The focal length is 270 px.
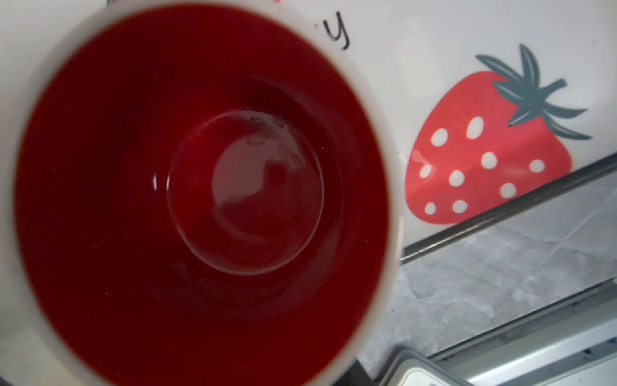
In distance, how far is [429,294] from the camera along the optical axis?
15.0cm

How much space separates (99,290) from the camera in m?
0.066

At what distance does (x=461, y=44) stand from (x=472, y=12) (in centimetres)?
1.4

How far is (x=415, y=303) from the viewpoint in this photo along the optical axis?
150mm

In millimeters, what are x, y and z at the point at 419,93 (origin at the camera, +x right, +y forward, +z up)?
(51, 136, 44)

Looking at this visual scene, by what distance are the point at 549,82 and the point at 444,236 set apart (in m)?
0.082

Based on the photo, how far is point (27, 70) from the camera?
11.8cm

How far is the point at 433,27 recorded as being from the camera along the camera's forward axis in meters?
0.135

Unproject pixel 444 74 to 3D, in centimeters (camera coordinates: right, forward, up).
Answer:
(6.2, 13.7, 5.1)

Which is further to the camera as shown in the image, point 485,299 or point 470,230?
point 485,299

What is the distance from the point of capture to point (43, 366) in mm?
124

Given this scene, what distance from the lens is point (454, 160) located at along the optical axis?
5.54 inches

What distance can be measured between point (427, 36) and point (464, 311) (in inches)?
5.09

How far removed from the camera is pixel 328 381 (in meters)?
0.057

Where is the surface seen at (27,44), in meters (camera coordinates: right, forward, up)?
(-0.139, 0.117, 0.069)

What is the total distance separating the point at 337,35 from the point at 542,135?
0.345 ft

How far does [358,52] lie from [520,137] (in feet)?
0.278

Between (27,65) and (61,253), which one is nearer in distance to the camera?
(61,253)

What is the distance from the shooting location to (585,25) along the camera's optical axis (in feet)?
0.461

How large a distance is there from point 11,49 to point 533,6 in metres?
0.248

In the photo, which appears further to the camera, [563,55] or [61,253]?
[563,55]
